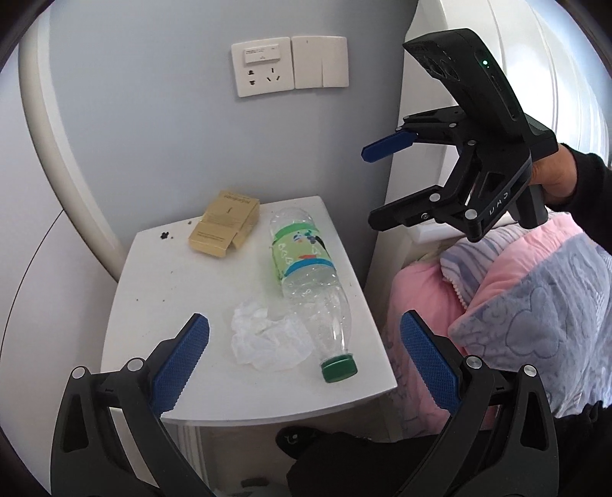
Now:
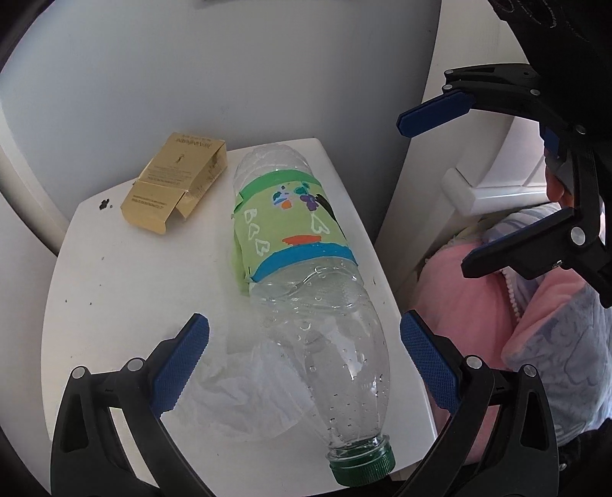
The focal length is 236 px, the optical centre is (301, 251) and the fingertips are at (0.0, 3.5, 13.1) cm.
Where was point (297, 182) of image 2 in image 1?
[305, 230]
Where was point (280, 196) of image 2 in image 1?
[297, 237]
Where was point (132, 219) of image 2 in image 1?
[197, 247]
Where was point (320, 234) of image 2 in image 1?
[316, 254]
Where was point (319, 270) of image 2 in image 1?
[314, 271]
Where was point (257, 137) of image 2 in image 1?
[280, 195]
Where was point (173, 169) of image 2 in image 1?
[226, 216]
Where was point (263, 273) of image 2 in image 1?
[289, 272]
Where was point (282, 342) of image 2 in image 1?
[299, 313]
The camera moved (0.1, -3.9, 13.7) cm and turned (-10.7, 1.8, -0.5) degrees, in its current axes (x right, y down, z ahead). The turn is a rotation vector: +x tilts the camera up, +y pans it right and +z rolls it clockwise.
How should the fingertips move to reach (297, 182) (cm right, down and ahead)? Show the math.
Match in image 1: (305, 230)
Lens distortion: small
Corrected for the turn = (305, 230) rotated by (10.7, -1.8, 0.5) degrees = (298, 184)
Shift in y = 184 - 182 = 2 px, too small to triangulate
Depth by eye ≈ 14.5 cm
Right of the camera = (x - centre x) · depth / focal length = (297 - 301) · 14.5 / 236 = -0.2 cm
Down from the camera = (y - centre y) · depth / focal length = (182 - 251) · 14.5 / 236 = -4.2 cm
Offset = (right, down, depth) - fingertips = (-0.2, -4.2, 14.5) - (0.0, 3.5, 13.1) = (-0.2, -7.7, 1.4) cm
Is that point where the fingertips would close? no
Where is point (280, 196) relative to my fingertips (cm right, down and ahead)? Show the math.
Match in image 1: (297, 237)
Lens distortion: too large to triangulate
Depth by eye ≈ 13.8 cm
Right of the camera = (x - centre x) · depth / focal length = (280 - 301) · 13.8 / 236 = -1.2 cm
Down from the camera = (y - centre y) · depth / focal length = (196 - 251) · 13.8 / 236 = -3.2 cm
Offset = (right, down, depth) - fingertips = (-1.2, -3.2, 13.8) - (0.0, 3.5, 13.1) = (-1.2, -6.7, 0.7) cm
Is that point where the fingertips would close? no
